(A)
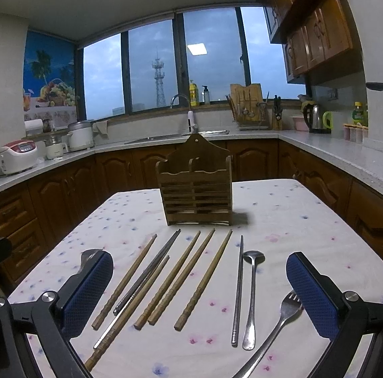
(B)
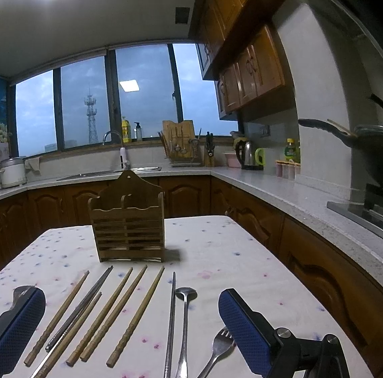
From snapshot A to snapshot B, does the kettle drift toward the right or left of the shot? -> left
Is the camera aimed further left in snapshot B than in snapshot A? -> no
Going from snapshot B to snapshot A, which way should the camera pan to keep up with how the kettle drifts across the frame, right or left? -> right
